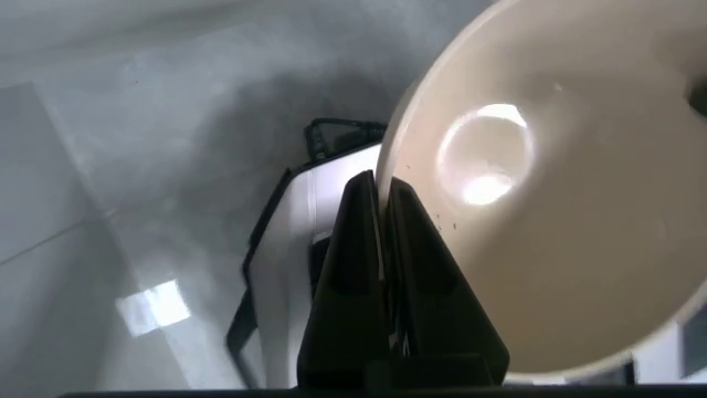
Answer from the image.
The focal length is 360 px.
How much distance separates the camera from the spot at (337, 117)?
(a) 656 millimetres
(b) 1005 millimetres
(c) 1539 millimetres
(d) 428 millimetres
a
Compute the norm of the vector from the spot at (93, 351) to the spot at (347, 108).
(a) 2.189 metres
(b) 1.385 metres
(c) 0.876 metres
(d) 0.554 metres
d
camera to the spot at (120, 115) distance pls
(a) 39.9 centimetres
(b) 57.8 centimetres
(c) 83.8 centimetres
b
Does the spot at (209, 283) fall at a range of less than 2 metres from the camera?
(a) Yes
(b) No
a
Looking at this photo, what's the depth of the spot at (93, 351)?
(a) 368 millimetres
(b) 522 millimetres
b
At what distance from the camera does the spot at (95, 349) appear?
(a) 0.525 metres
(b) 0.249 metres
a
